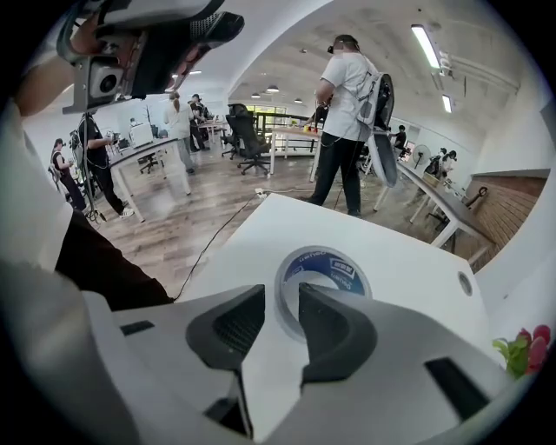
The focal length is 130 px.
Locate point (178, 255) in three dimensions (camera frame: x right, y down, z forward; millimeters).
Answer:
(-891, 292, 953)

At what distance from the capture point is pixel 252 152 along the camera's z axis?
1943 mm

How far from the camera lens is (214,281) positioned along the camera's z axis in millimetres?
143

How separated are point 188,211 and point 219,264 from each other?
1.579 metres

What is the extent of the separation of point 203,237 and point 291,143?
3293mm

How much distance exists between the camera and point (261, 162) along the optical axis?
7.691 feet

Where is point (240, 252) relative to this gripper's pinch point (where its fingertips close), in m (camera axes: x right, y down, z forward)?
(-0.051, -0.009, 0.072)

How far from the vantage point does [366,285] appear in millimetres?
102

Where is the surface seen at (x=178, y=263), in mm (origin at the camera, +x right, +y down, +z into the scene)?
(-848, 350, 897)

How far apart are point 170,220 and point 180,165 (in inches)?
28.97

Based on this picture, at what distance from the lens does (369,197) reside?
202.1cm

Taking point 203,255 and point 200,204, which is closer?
point 203,255

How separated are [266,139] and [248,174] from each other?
2.229ft

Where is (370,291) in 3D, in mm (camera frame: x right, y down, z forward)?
(82, 64, 99)

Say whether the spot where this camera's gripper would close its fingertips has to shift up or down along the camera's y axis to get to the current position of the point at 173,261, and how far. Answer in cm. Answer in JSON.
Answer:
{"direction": "down", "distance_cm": 28.2}

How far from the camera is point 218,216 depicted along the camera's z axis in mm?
1342

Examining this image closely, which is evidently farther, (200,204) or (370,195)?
(370,195)

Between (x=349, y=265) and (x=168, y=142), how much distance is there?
204.3 cm

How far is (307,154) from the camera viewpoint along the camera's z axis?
338.4 centimetres

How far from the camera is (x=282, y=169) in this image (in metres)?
2.507

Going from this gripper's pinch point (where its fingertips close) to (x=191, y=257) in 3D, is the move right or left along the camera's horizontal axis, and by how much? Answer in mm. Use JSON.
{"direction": "left", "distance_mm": 745}

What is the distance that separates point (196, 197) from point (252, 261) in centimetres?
180.6

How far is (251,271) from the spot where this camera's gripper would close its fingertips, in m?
0.062

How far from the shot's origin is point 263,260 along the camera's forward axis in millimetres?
173

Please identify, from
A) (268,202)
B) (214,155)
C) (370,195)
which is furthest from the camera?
(214,155)

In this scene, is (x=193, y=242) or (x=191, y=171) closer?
(x=193, y=242)

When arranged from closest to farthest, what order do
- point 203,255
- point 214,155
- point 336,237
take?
point 336,237 < point 203,255 < point 214,155
